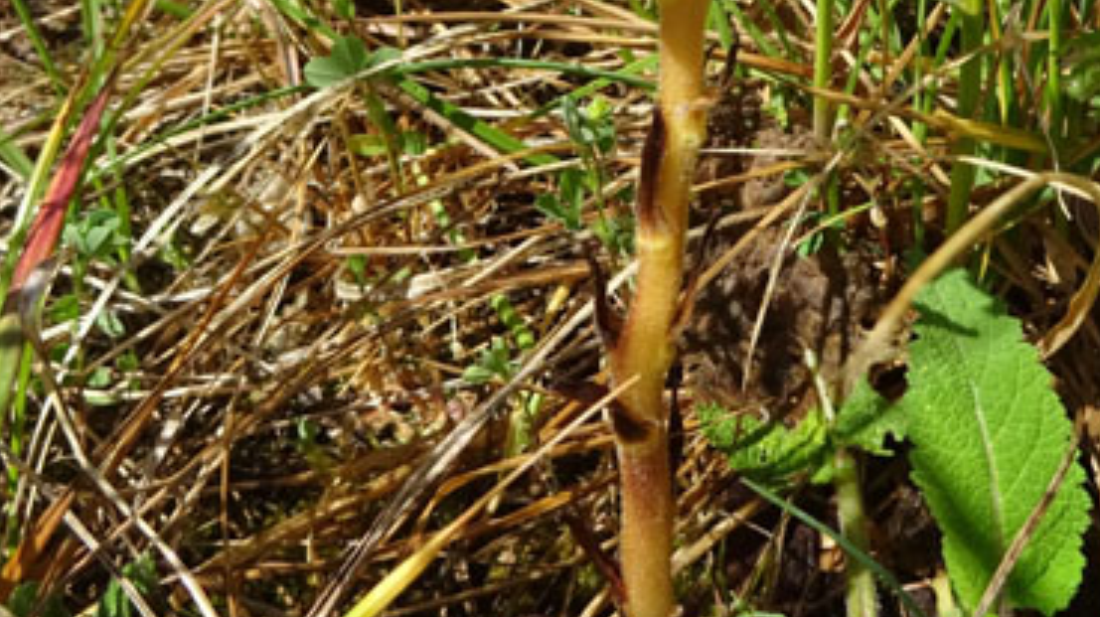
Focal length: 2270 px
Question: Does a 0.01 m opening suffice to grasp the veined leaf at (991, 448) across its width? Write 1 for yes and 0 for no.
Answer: 0

